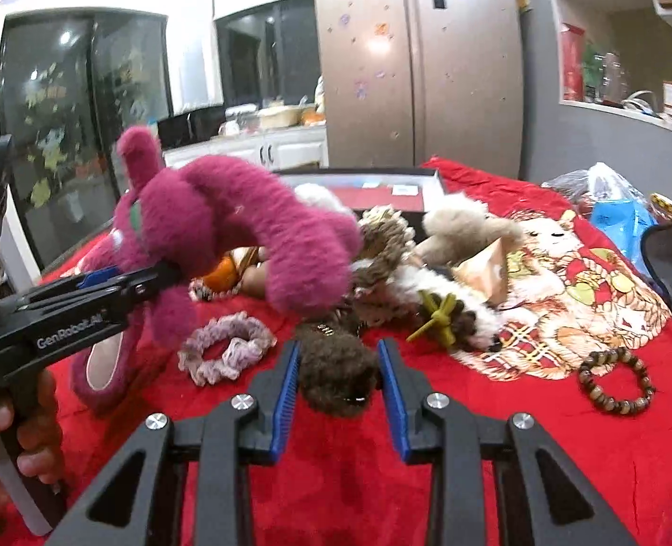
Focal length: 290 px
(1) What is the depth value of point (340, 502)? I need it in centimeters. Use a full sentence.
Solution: The z-distance from the camera to point (340, 502) is 11 cm.
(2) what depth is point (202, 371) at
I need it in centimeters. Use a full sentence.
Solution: Point (202, 371) appears at a camera distance of 18 cm.
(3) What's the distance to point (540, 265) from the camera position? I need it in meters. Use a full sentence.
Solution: The z-distance from the camera to point (540, 265) is 0.26 m.
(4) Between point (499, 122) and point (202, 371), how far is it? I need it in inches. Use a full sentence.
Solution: Measured point to point, point (202, 371) and point (499, 122) are 54 in apart.
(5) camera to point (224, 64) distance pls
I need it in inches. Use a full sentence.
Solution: Looking through the camera, point (224, 64) is about 71 in away.
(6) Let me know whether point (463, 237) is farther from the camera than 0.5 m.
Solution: No.
